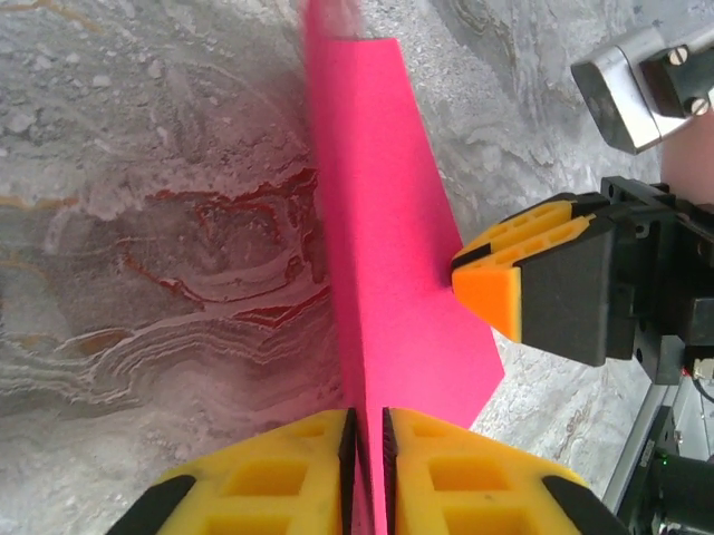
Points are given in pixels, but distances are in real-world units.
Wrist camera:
spatial distance the point at (508, 133) to the point at (665, 445):
16.5 inches.
depth to the point at (640, 244):
6.5 inches.
the point at (115, 476) observed depth:
4.4 inches.
camera depth of the point at (677, 229):
6.2 inches.
viewer distance to the point at (508, 133):
11.0 inches.
est. distance the point at (640, 244) to the point at (115, 476):
7.4 inches.
